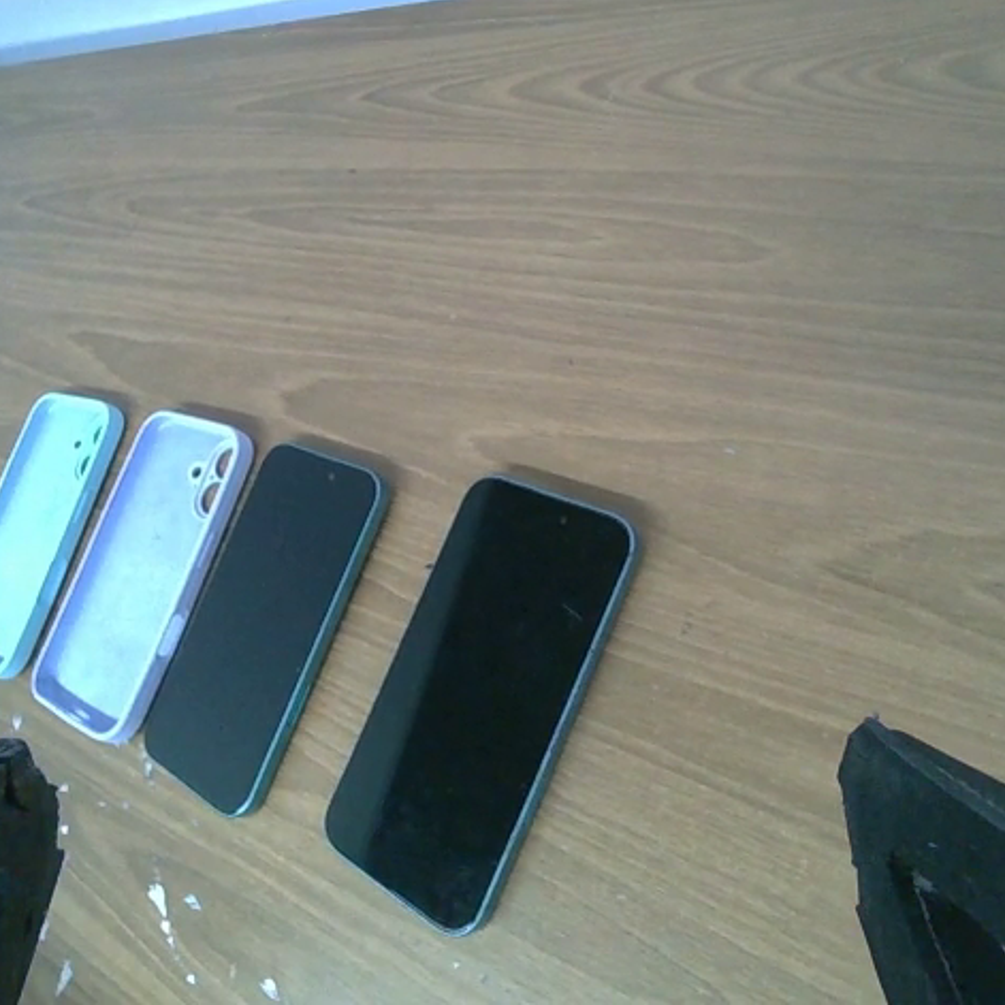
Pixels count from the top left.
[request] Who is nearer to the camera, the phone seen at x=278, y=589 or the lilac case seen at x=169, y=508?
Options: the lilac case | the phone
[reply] the phone
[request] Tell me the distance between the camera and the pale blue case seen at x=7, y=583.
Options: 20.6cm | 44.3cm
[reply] 44.3cm
